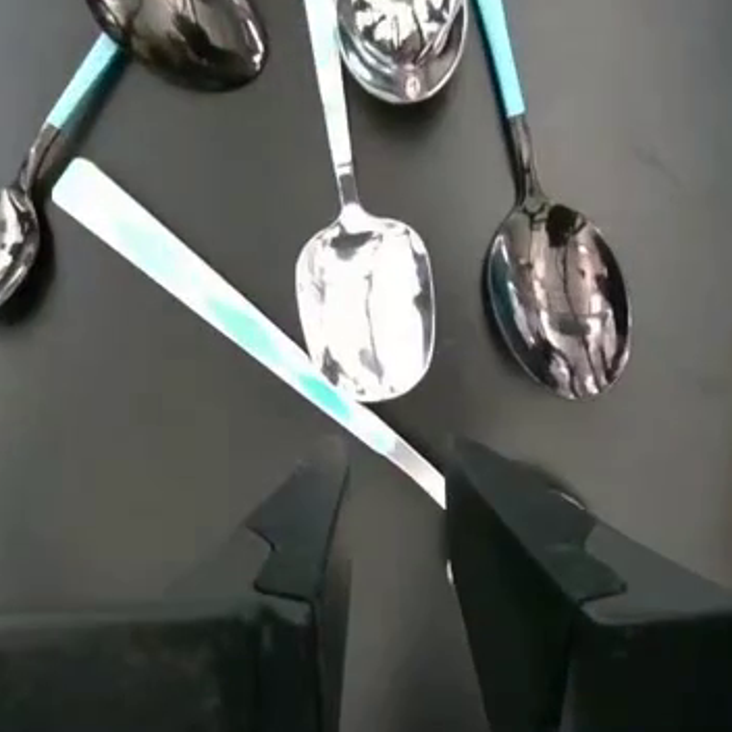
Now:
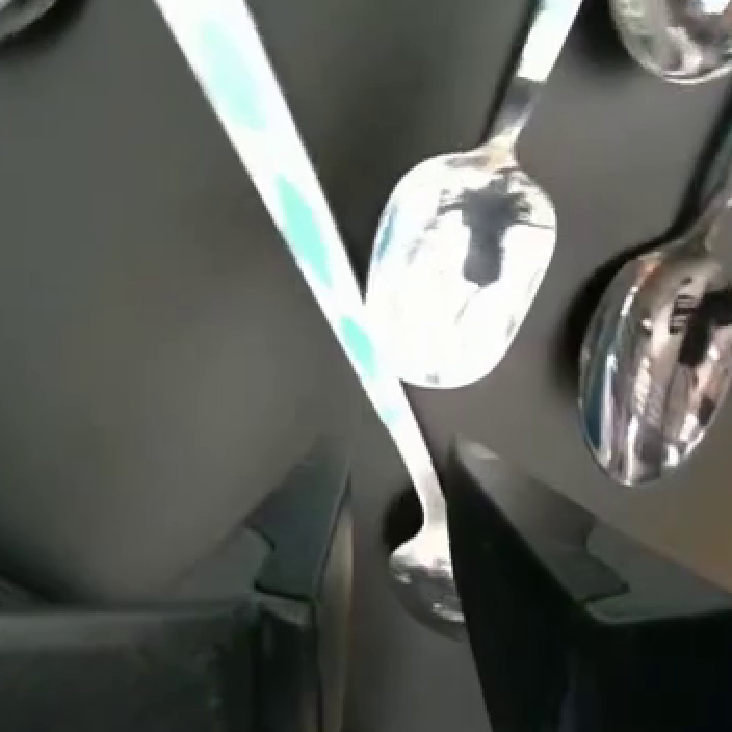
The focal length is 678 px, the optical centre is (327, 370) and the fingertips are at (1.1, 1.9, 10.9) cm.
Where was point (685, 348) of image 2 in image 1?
[562, 257]
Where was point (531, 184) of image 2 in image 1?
[379, 219]
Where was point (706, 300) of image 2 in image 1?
[550, 216]
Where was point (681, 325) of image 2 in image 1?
[546, 243]
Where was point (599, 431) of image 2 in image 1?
[548, 372]
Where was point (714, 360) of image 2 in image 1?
[587, 254]
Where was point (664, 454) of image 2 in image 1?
[595, 345]
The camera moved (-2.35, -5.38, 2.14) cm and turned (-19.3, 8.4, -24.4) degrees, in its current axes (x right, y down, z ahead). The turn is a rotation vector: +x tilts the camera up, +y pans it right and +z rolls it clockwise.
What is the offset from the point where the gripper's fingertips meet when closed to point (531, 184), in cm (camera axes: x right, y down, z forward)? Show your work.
Same point in image 1: (379, 219)
Lens distortion: small
Without the rotation = (379, 219) rotated by (19.3, -8.4, 24.4) degrees = (400, -21)
Parallax in y = -21 - 184 = -205 px
Pixels from centre = -21 - 370 = -391 px
Depth = (focal length * move down - pixels from centre * move ahead) / parallax = (678 * (-5.38) - (-391) * 2.14) / (-205) = (-3647.64 - (-836.74)) / (-205) = -2810.9 / (-205) = 13.7 cm
Right of the camera = (x - centre x) * depth / focal length = (531 - 327) * 13.7 / 678 = 4.1 cm
Down from the camera = (y - centre y) * depth / focal length = (184 - 370) * 13.7 / 678 = -3.8 cm
From the fingertips = (right, down, depth) - fingertips = (4.1, -3.8, 13.7) - (1.1, 1.9, 10.9) = (3.0, -5.7, 2.8) cm
Between the fingers? no
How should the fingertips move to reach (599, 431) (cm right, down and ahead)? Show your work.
Same point in image 1: (548, 372)
Lens distortion: small
Without the rotation = (548, 372) rotated by (19.3, -8.4, 24.4) degrees = (478, 219)
Parallax in y = 219 - 431 = -212 px
Pixels from centre = 219 - 370 = -151 px
Depth = (focal length * move down - pixels from centre * move ahead) / parallax = (678 * (-5.38) - (-151) * 2.14) / (-212) = (-3647.64 - (-323.14)) / (-212) = -3324.5 / (-212) = 15.7 cm
Right of the camera = (x - centre x) * depth / focal length = (599 - 327) * 15.7 / 678 = 6.3 cm
Down from the camera = (y - centre y) * depth / focal length = (431 - 370) * 15.7 / 678 = 1.4 cm
From the fingertips = (right, down, depth) - fingertips = (6.3, 1.4, 15.7) - (1.1, 1.9, 10.9) = (5.2, -0.5, 4.8) cm
Between the fingers? no
